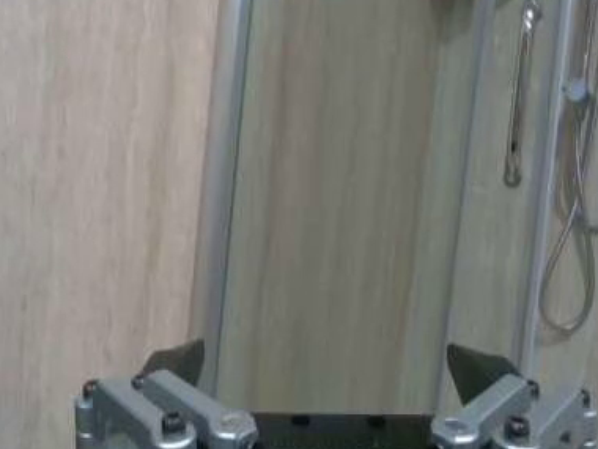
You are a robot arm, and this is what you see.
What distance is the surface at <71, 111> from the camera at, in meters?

0.605 meters

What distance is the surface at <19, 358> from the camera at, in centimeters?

60.3 centimeters

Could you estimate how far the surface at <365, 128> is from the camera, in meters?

0.654 meters

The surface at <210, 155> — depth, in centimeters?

77.3 centimeters

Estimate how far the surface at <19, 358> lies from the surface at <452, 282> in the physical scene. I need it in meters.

0.500 meters

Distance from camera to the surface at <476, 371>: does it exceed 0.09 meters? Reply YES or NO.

YES

